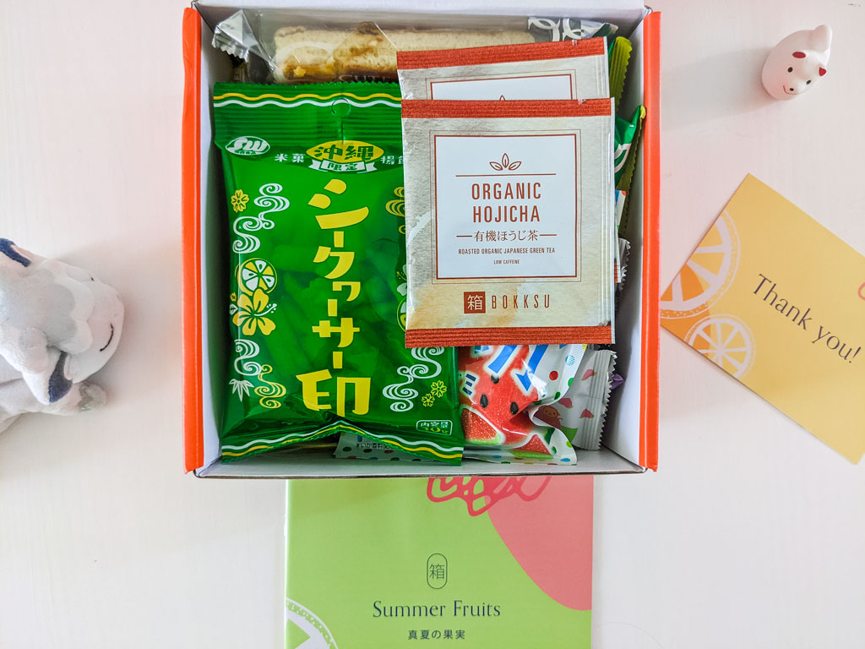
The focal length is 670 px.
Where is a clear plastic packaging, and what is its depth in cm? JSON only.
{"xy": [372, 40], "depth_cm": 23.3}
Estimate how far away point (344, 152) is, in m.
0.231
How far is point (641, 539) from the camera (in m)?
0.276
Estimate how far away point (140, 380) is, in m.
0.266
